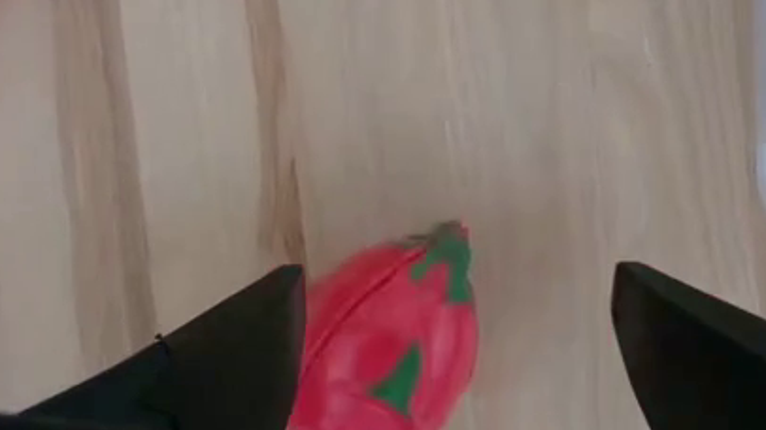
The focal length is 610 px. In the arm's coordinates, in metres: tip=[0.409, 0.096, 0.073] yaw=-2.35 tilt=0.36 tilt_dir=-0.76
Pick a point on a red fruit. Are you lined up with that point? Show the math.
Red fruit: pixel (387, 351)
Going straight down, the gripper lands at: (443, 262)
Offset right in the image ≈ -0.014 m
Offset up in the image ≈ -0.019 m
Image right, in the arm's axes = (cos(yaw), sin(yaw)) = (cos(-2.35), sin(-2.35)) = (-0.703, -0.711)
Image up, in the arm's axes = (-sin(yaw), cos(yaw)) = (0.711, -0.703)
Move = offset right × image right + offset up × image up = -0.014 × (-0.703, -0.711) + (-0.019) × (0.711, -0.703) = (-0.004, 0.023) m
Goal = tip + move = (0.409, 0.096) + (-0.004, 0.023) = (0.405, 0.119) m
Length of the move = √((-0.004)² + 0.023²) = 0.023 m
Lined up (within 0.02 m)? 0.023 ≥ 0.02, so no
